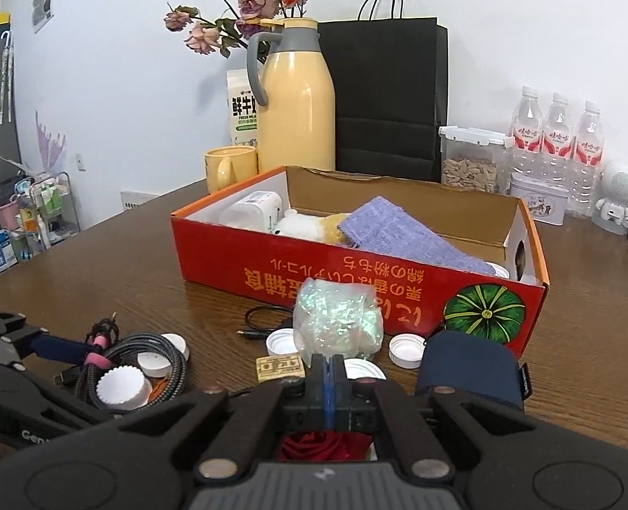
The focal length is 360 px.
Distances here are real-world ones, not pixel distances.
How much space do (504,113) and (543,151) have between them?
11.1 cm

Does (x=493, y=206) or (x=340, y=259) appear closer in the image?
(x=340, y=259)

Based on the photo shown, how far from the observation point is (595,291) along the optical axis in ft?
1.059

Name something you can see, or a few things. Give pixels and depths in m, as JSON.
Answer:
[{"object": "milk carton", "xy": [242, 114], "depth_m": 0.690}]

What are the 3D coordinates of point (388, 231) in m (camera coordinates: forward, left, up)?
(0.336, -0.070, 0.023)

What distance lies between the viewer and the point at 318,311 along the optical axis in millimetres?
226

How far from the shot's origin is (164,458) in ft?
0.175

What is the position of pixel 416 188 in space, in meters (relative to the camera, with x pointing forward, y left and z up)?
(0.437, -0.129, 0.085)

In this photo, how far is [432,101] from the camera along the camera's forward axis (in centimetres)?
55.6

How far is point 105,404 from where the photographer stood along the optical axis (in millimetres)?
194

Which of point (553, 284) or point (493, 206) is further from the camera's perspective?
point (493, 206)

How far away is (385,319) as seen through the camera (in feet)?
0.881

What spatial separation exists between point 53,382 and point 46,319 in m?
0.107

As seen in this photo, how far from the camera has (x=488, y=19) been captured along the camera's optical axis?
1.729ft

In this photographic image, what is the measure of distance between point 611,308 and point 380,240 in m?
0.273

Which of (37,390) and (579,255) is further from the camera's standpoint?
(579,255)

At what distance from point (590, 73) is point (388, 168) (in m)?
0.458

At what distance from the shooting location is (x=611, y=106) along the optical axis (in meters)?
0.464
